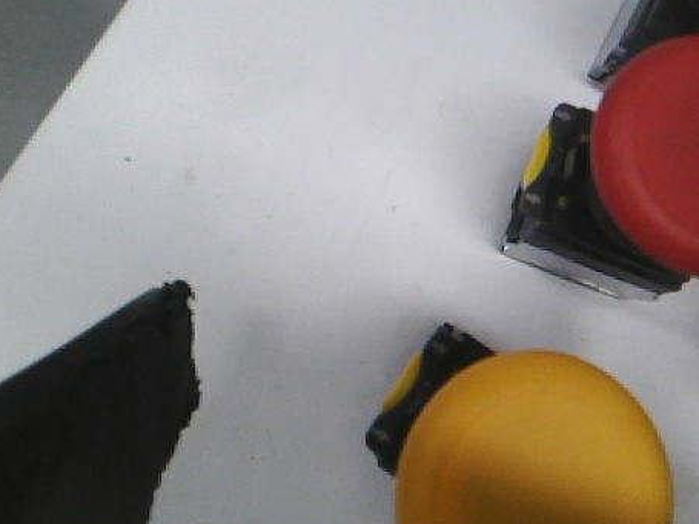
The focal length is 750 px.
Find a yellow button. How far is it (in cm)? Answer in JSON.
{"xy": [535, 460], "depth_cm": 10.2}
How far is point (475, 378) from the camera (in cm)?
10.6
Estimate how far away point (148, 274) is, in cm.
17.2
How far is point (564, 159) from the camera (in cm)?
14.8
